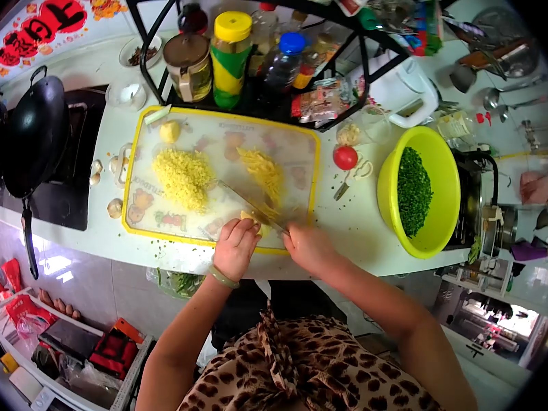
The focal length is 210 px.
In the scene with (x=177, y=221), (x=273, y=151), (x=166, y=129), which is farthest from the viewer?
(x=273, y=151)

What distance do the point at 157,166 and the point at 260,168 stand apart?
0.22 metres

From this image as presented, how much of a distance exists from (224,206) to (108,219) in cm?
29.9

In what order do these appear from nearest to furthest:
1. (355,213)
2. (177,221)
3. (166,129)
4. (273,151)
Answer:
(166,129) < (177,221) < (273,151) < (355,213)

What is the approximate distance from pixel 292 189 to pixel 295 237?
140 millimetres

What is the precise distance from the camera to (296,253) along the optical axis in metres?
0.37

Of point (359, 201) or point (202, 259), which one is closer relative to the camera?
point (202, 259)

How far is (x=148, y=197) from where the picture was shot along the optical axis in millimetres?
402

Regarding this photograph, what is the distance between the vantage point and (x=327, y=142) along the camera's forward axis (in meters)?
0.51

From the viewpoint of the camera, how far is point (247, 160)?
0.44 metres

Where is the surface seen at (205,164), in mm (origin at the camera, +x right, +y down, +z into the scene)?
(-144, -89, 426)

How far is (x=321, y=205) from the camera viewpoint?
0.51 metres

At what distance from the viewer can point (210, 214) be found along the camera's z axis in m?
0.44

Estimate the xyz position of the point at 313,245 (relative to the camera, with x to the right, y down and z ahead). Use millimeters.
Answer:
(70, 69, 362)

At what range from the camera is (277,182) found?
1.436 feet

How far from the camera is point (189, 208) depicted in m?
0.42

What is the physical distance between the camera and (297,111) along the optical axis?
454 mm

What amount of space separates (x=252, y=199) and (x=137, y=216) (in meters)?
0.27

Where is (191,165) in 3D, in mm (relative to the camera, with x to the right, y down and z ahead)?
(-170, -83, 405)

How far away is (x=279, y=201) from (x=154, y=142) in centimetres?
31.1

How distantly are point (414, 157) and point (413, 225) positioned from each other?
211 mm

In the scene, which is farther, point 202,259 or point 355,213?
point 355,213

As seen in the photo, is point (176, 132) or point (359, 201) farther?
point (359, 201)
